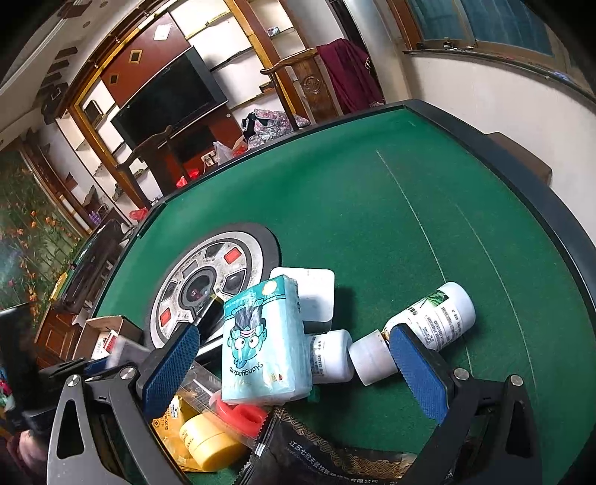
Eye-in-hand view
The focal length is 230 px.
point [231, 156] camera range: 68.9in.
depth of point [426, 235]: 7.1in.
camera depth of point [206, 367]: 7.1in.
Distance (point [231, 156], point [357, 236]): 72.4in.
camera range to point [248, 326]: 5.2in.
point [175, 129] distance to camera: 69.6in.
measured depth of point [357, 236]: 8.5in.
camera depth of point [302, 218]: 10.6in.
